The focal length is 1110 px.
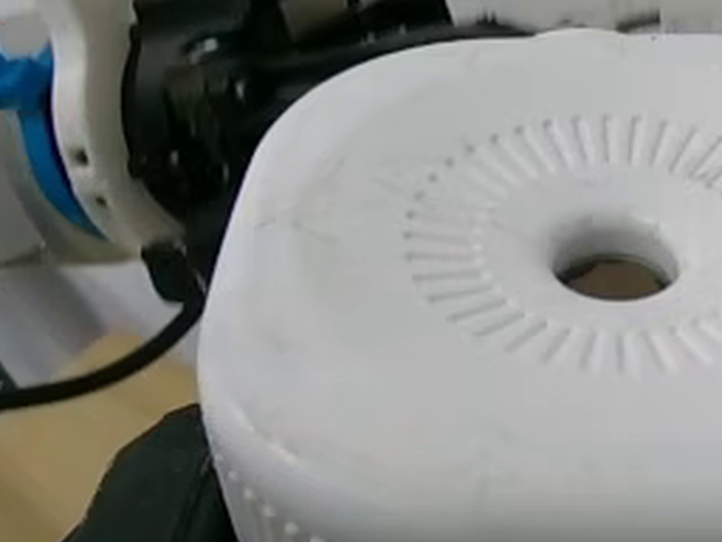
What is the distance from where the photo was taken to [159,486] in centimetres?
8.0

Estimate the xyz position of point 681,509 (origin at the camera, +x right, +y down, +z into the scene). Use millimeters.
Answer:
(17, 13, 58)

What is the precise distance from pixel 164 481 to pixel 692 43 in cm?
5.8

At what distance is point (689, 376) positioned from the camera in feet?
0.213

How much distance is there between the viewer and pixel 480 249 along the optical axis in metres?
0.078

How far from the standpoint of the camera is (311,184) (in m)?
0.083

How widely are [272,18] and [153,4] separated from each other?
23mm

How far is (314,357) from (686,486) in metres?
0.024

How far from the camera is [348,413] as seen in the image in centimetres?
6.5

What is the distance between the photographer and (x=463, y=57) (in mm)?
97

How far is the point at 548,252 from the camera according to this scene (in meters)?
0.080

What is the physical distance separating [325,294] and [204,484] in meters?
0.018

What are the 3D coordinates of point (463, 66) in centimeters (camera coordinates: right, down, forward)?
(0.9, -1.8, 9.6)

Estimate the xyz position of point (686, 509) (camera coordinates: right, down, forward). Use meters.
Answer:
(0.018, 0.013, 0.058)

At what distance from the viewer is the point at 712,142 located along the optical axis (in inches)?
3.38

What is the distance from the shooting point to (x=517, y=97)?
92 mm
